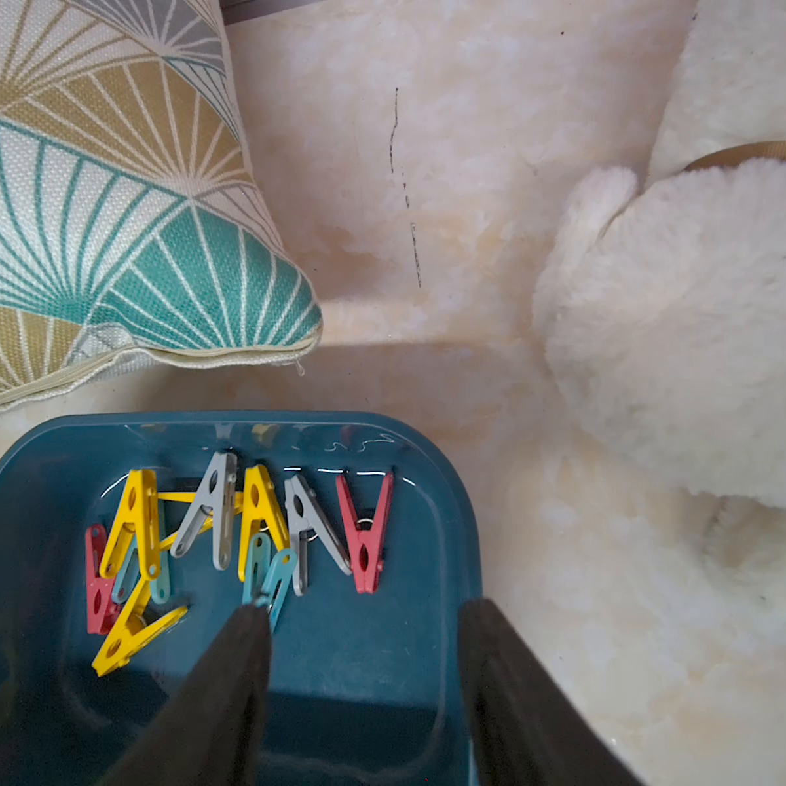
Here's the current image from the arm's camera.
A rangefinder aimed at the red clothespin at (103, 610) accidentally measured the white plush toy instead. Is the resulting reading for the red clothespin at (103, 610) too low or too high?
too low
A curtain drawn across the picture starting from the right side would cover which first, the white plush toy or the grey clothespin at (308, 519)?
the white plush toy
If the gripper moved left, as seen from its wrist camera, would that carry it toward the white plush toy?
no
After a quarter turn to the left, which edge would the dark teal storage box at (24, 718) be closer to, the bottom or top?
bottom
Panning which way, right or left, would bring the red clothespin at (103, 610) through the centre of the view before it exits?
left
Relative to the grey clothespin at (308, 519), does the white plush toy belong to the foreground or the background of the shot?
the foreground
